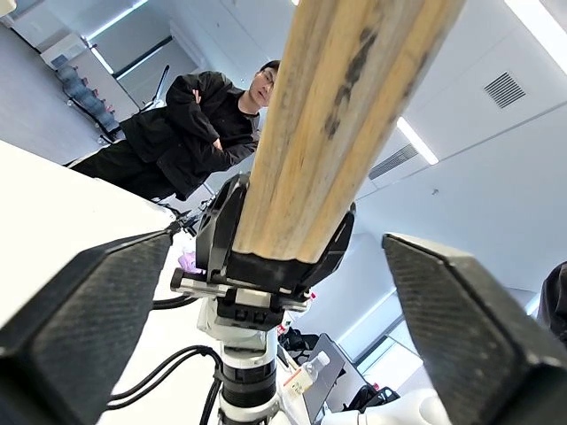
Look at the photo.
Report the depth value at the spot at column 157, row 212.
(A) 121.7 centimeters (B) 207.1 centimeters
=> (A)
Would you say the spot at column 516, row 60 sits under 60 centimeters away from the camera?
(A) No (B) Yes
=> (A)
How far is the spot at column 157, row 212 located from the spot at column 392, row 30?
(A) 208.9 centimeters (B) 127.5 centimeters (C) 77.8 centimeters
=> (B)
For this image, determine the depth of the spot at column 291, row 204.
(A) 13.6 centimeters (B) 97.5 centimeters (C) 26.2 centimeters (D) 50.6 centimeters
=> (A)
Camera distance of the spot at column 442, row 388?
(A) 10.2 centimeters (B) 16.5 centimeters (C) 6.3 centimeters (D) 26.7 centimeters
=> (C)
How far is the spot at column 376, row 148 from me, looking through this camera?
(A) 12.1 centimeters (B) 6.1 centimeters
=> (A)
